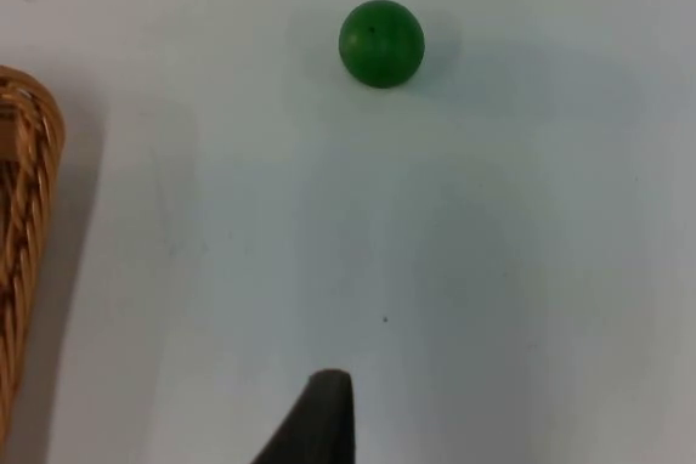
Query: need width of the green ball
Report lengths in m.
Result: 0.043 metres
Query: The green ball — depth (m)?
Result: 0.367 metres
